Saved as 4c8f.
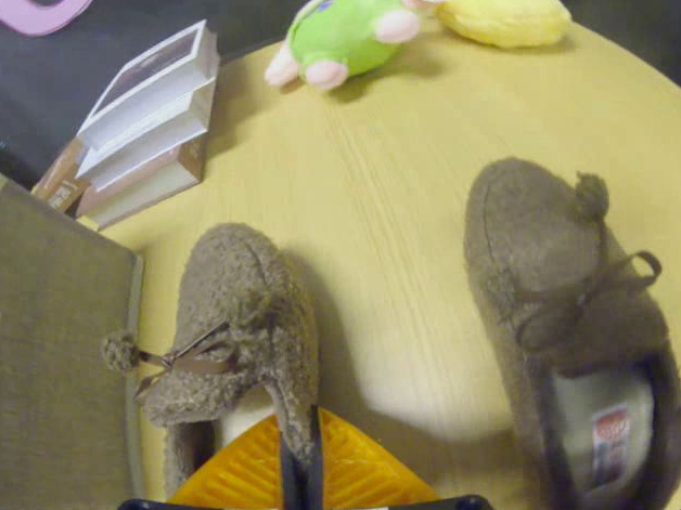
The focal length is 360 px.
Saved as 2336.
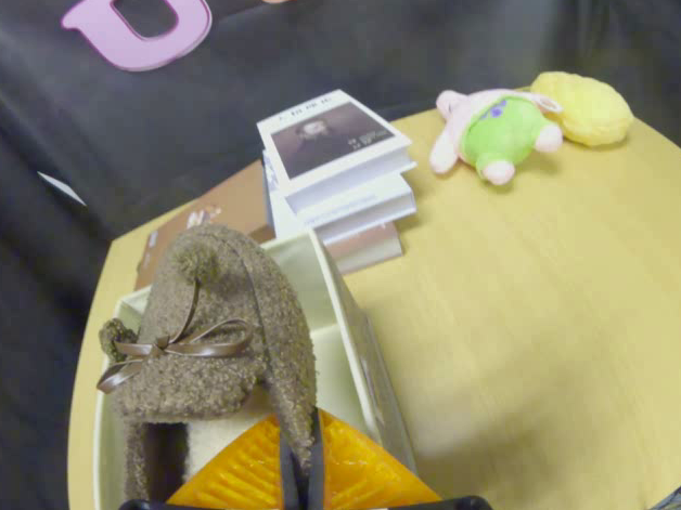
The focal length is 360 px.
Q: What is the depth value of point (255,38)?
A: 58.8 centimetres
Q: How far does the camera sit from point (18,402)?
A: 40.7 centimetres
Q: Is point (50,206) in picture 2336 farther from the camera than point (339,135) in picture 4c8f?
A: yes
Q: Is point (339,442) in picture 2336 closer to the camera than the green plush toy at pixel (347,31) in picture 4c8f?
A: yes
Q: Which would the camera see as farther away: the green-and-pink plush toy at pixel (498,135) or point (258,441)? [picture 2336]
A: the green-and-pink plush toy at pixel (498,135)
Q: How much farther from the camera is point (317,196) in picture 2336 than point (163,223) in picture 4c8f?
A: 8.1 centimetres
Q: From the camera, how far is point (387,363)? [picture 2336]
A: 33.3 centimetres
